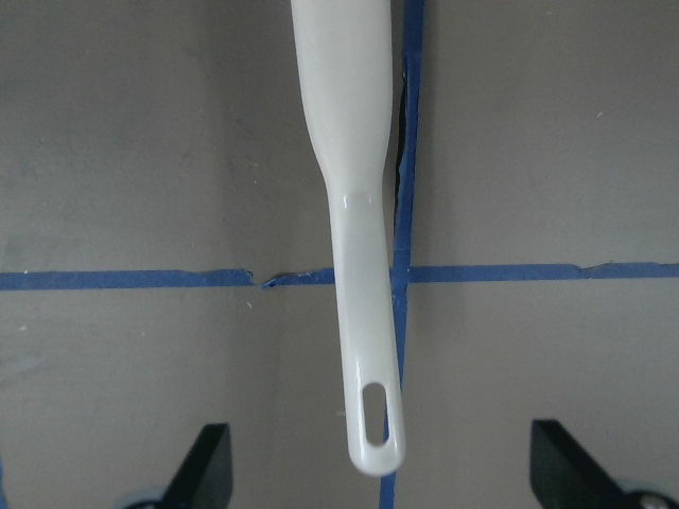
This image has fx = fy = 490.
(1) gripper pushed 2 centimetres where it points... still short of the brush handle at (343, 36)? Reply YES or NO.
Solution: YES
(2) how far is the brush handle at (343, 36) off the gripper centerline, left or right, in cm? No need to be exact. Spell it out.
Solution: One centimetre left
